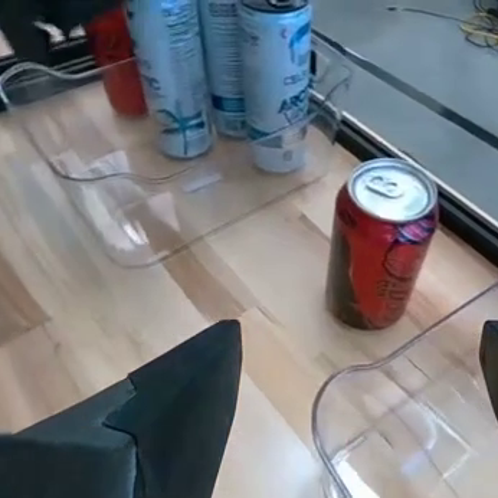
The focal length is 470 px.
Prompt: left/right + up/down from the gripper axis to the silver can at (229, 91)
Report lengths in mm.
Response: 95 mm to the left / 50 mm up

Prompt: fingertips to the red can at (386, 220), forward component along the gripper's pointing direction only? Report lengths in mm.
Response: around 166 mm

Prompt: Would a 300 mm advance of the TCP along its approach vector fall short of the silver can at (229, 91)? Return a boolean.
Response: true

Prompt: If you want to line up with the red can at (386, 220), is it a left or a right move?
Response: right

